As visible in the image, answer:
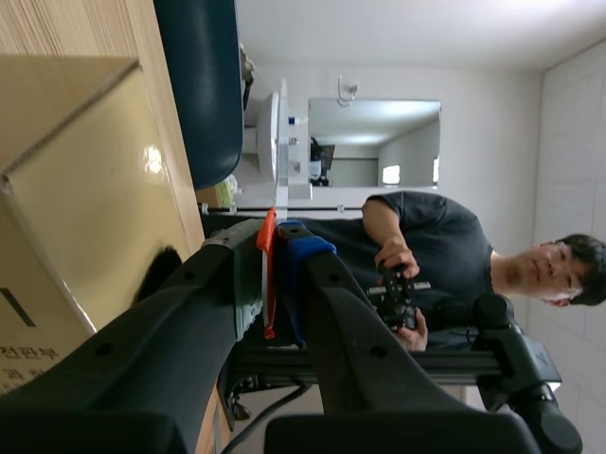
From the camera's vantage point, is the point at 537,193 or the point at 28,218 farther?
the point at 537,193

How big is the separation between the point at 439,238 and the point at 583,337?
6.101ft

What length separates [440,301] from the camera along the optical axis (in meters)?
1.03

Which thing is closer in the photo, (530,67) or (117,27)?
(117,27)

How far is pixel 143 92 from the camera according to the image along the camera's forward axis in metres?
0.16

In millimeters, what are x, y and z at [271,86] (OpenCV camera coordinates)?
(-265, -985, 2622)

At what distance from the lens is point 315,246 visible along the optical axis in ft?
0.34

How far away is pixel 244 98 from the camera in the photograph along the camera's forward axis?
2.54 metres

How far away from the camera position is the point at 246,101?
102.25 inches

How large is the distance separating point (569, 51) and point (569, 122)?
42.6 centimetres

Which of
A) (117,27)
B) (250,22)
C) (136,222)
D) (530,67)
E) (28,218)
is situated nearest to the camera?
(28,218)

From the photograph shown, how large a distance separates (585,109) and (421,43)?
1.06 meters

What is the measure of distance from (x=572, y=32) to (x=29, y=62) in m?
2.61

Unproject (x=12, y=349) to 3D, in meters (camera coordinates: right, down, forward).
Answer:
(-0.109, 0.046, 0.135)

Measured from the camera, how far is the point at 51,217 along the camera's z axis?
0.350 ft

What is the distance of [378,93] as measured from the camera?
2610mm

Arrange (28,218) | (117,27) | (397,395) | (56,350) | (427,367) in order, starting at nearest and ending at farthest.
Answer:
(397,395)
(28,218)
(56,350)
(117,27)
(427,367)

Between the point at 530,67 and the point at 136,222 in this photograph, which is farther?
the point at 530,67

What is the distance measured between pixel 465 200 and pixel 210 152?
243.7cm

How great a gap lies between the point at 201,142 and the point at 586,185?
8.028 feet

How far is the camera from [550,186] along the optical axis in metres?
2.48

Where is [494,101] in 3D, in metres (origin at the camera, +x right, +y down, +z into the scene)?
(1.313, -0.872, 2.588)

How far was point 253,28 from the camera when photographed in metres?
2.10
